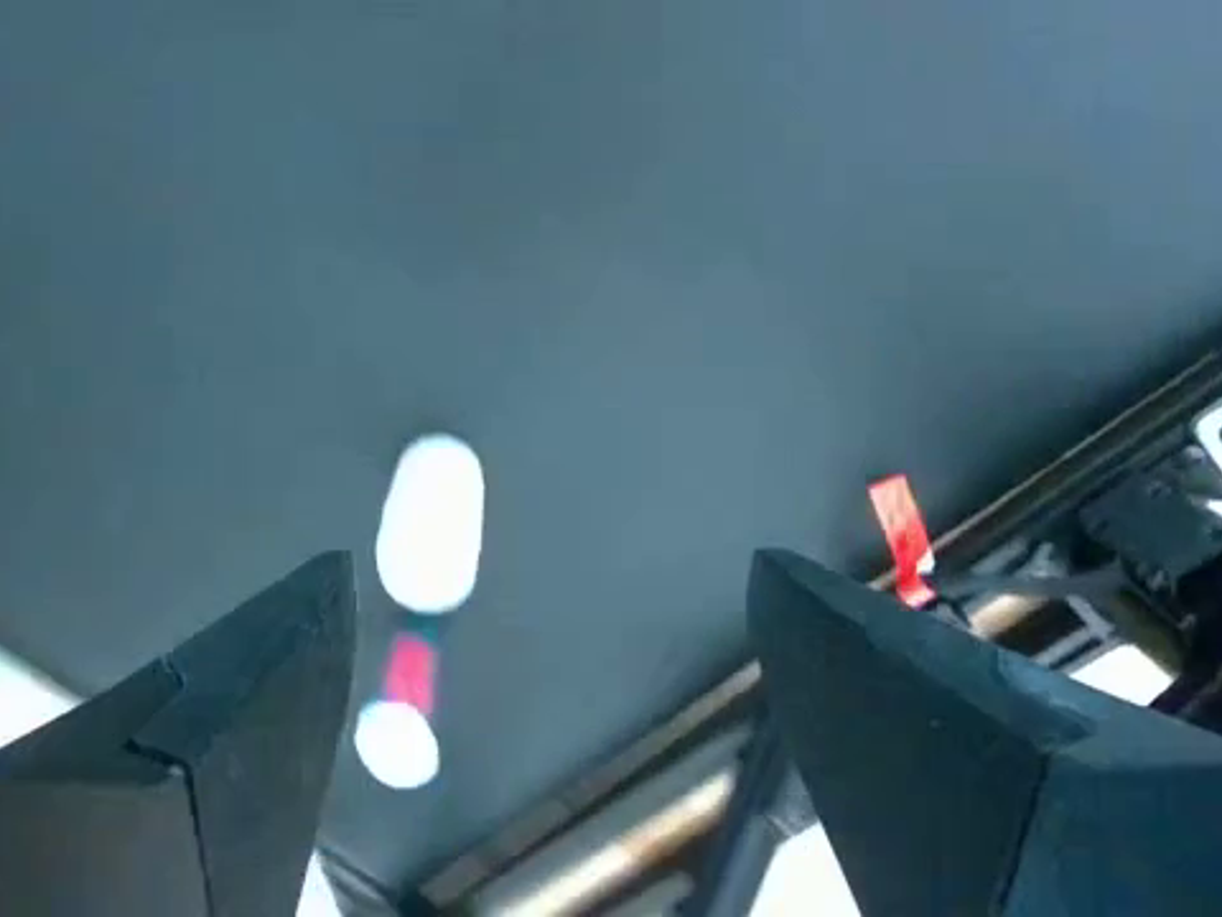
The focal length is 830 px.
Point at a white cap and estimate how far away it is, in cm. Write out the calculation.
Pixel: (393, 737)
Opposite edges: (397, 701), (397, 788)
Size in pixels = 788 - 701 = 87 px
Physical size ~ 3.3 cm
Distance from the camera = focal length * physical size / size in pixels = 830 * 3.3 / 87 = 31.5 cm
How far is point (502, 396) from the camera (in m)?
0.307
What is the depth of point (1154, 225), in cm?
27.0
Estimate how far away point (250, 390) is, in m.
0.310
